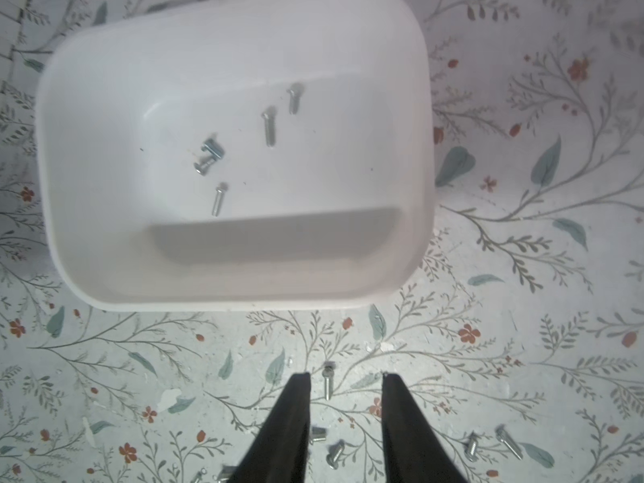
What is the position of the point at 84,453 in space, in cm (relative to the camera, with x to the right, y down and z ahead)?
(-23.4, 19.7, 29.3)

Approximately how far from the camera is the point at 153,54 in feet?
0.616

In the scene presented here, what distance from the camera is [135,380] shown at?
0.272 metres

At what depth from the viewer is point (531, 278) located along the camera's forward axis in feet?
0.588

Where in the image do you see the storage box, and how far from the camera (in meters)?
(86, 188), 0.211 meters

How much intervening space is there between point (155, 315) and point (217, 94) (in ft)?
0.621

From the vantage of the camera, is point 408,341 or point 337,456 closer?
point 408,341

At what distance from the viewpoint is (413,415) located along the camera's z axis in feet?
0.237

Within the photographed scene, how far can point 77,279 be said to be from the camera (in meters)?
0.193

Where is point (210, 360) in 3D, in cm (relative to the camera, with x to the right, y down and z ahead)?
(-9.7, 9.8, 25.0)

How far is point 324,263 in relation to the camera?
0.707 ft

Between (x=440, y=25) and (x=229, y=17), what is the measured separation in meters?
0.141

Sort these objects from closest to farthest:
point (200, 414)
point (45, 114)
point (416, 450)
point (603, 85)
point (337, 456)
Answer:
point (416, 450) → point (603, 85) → point (45, 114) → point (337, 456) → point (200, 414)

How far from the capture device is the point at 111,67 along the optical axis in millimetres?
194

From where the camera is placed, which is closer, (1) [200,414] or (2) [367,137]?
(2) [367,137]

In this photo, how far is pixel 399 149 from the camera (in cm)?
19.5

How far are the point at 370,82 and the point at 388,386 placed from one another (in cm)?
18.8

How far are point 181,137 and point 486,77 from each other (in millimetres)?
240
